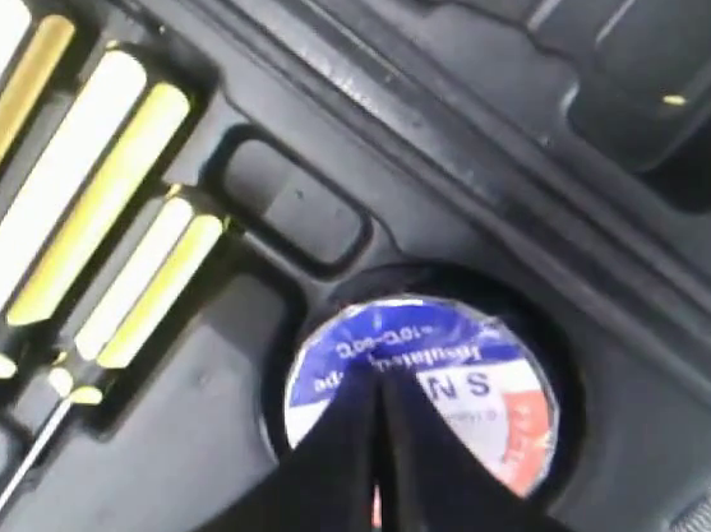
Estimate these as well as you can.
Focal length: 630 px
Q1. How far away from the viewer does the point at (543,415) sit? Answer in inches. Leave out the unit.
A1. 4.4

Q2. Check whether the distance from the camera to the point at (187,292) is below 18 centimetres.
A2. yes

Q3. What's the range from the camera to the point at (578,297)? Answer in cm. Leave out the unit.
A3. 10.9

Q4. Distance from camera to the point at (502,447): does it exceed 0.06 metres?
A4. yes

